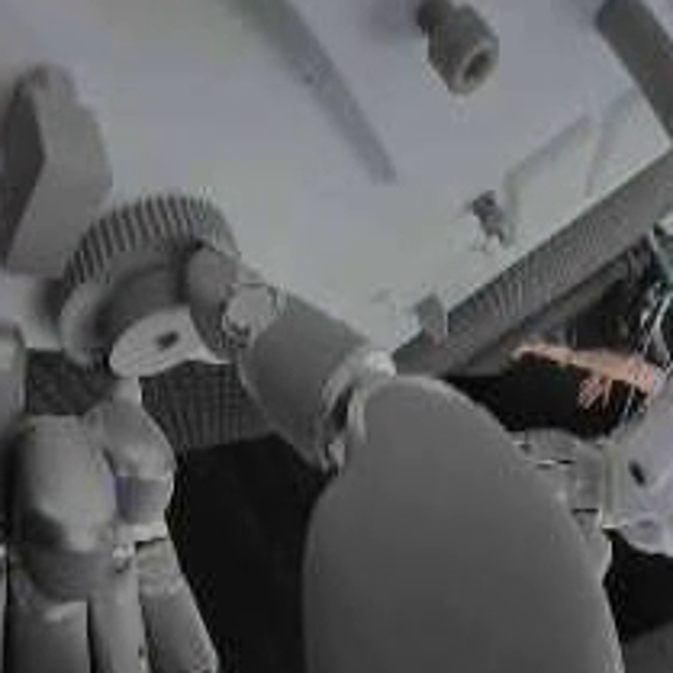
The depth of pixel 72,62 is 6 centimetres.
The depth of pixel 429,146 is 15 centimetres.
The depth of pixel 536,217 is 28 centimetres.
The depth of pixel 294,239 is 16 centimetres.
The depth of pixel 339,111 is 12 centimetres.
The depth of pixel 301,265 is 18 centimetres.
